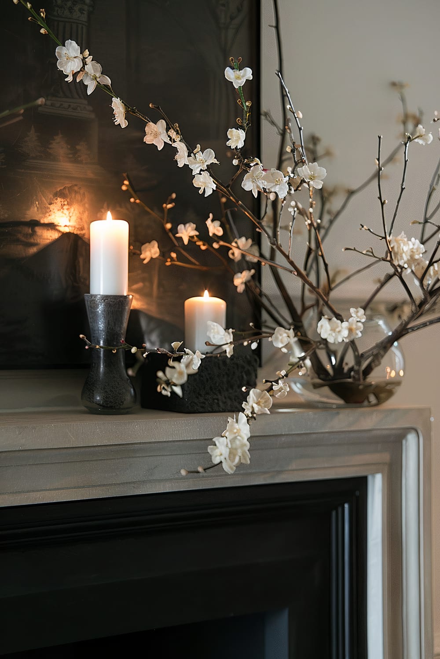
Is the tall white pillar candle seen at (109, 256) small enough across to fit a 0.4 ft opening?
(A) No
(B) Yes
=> (B) Yes
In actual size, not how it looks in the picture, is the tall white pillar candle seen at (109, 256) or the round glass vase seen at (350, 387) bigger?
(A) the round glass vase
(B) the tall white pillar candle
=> (A) the round glass vase
